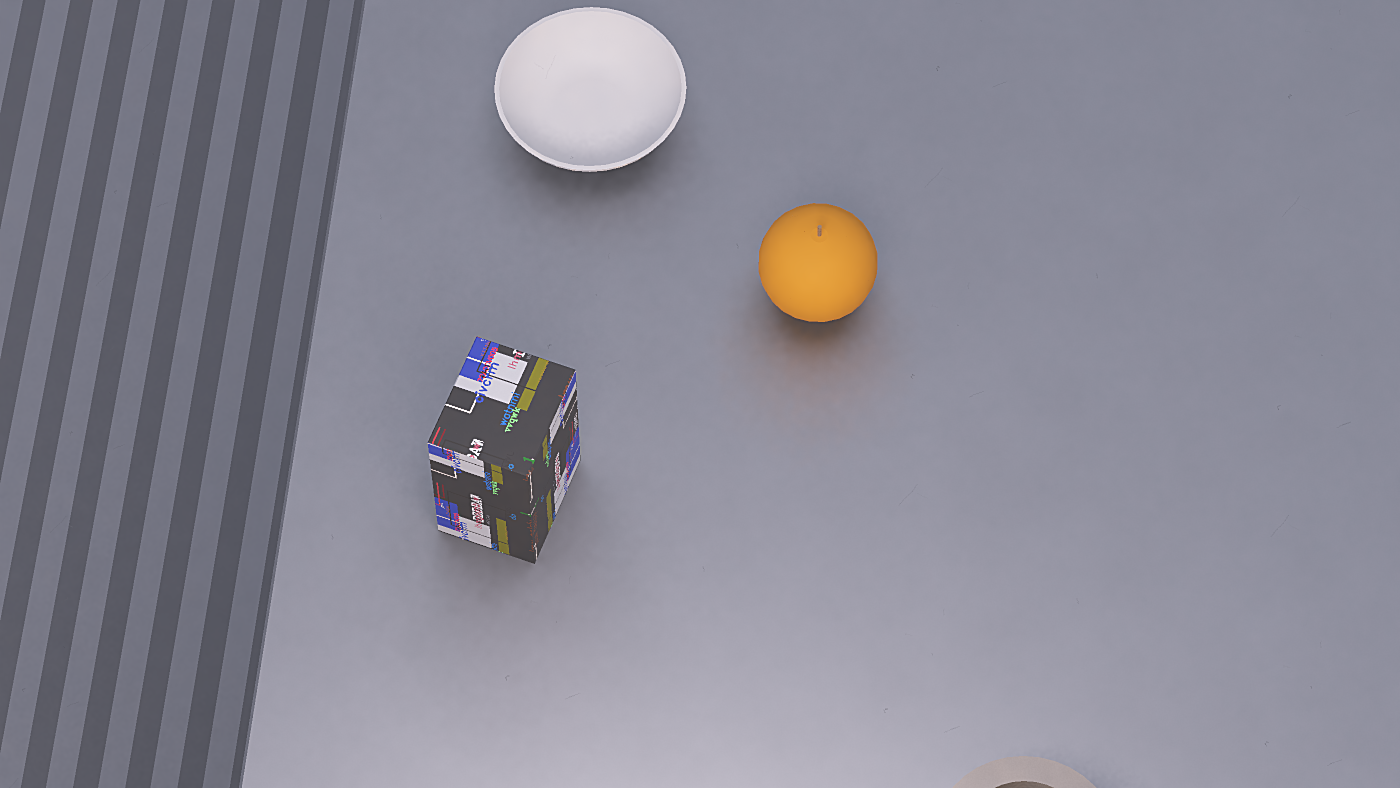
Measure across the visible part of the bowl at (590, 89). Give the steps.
True size ≈ 12.2 cm
Endpoints: (494, 89), (685, 89)
Size in the image = 685 - 494 = 191 px
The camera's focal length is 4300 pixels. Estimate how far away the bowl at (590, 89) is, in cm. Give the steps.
Distance from the camera = focal length · true size / size in the image = 4300 · 12.2 / 191 = 274.7 cm
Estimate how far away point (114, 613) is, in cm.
331.1
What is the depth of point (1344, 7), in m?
2.810
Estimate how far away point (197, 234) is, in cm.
347.0
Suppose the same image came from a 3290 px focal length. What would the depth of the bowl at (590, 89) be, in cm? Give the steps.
Distance from the camera = focal length · true size / size in the image = 3290 · 12.2 / 191 = 210.1 cm
